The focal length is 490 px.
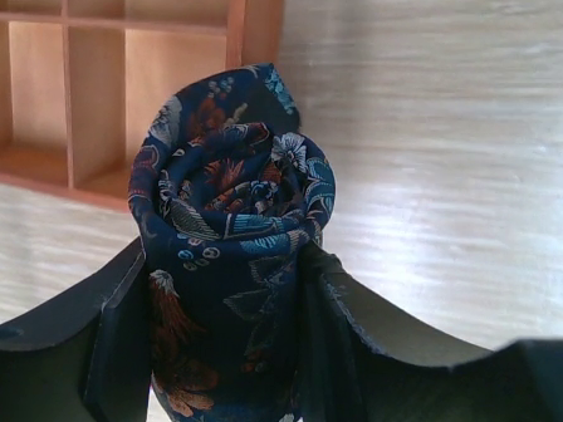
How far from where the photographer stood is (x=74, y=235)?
31.1cm

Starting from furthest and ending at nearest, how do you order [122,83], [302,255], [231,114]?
[122,83] > [231,114] > [302,255]

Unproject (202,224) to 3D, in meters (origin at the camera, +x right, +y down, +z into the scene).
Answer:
(-0.019, 0.003, 0.115)

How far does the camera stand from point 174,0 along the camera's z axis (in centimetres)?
24.1

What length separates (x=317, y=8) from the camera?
22.3cm

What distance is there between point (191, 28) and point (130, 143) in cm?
9.3

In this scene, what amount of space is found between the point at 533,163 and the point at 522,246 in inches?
1.50

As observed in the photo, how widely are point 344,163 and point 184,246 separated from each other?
0.15 meters

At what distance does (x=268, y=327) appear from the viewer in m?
0.08

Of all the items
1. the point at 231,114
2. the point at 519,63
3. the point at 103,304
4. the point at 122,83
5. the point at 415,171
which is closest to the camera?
the point at 103,304

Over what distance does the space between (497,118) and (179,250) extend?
0.16m

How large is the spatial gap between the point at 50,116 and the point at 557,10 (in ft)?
0.86

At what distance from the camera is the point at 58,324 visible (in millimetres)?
79

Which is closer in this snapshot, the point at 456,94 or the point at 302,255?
the point at 302,255

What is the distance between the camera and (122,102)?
262mm

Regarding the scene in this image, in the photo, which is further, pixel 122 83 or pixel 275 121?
pixel 122 83

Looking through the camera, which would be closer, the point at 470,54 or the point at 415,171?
the point at 470,54

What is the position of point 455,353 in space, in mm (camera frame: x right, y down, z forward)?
(12, 10, 35)

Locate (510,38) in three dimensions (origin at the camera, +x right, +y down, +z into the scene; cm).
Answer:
(9.3, -7.1, 20.5)

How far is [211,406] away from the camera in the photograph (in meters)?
0.12

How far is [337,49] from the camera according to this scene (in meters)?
0.23

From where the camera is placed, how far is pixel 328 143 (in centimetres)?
24.2

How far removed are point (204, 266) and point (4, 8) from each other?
0.25 m
